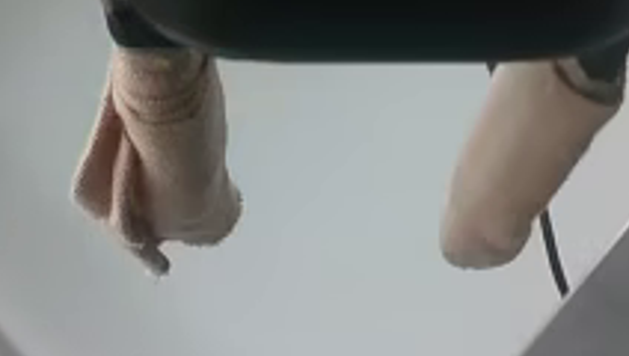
Camera-to-surface at (x=22, y=268) range in mm?
Answer: 1231
Please give distance of the surface at (x=262, y=354) from the surface at (x=250, y=298). In mm, please.
Answer: 71
Tell me if the surface at (x=292, y=226) is beyond 640 mm from the camera. Answer yes or no.
Answer: Yes.
whats closer to the camera the surface at (x=404, y=132) or the surface at (x=16, y=37)
Answer: surface at (x=404, y=132)
How far away from the viewer does the surface at (x=250, y=298) sit in mm?
Answer: 1136
Distance of the surface at (x=351, y=164) from the lens in mm?
Answer: 1141
